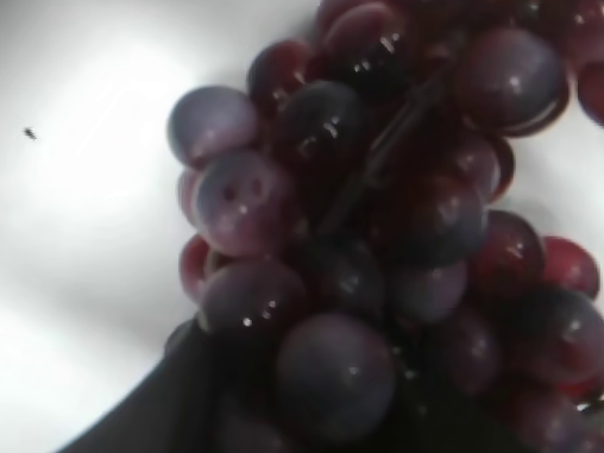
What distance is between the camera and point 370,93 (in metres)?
0.101

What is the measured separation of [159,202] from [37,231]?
0.028 metres

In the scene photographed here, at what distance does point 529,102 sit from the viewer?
9.1 centimetres

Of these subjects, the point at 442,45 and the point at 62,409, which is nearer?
the point at 442,45

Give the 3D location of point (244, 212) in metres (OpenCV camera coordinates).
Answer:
(-0.009, -0.002, 0.093)

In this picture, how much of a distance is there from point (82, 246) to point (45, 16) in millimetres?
50

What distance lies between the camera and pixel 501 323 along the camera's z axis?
116 millimetres

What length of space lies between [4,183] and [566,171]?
0.129 meters

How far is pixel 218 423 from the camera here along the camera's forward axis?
0.300ft

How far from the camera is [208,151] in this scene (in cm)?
10.3

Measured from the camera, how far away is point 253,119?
105 mm

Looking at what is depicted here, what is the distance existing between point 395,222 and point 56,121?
0.243ft

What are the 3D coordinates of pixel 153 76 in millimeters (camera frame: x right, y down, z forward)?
(-31, -31, 120)

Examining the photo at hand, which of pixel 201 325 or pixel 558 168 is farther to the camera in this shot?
pixel 558 168

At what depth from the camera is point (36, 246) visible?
0.426 ft

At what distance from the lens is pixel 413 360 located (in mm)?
99

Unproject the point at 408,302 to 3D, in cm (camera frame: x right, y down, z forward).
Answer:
(1.9, 1.4, 10.7)

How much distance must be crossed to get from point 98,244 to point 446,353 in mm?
78

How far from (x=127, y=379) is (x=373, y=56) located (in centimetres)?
9.8

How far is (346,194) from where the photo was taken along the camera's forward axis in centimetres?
10.0
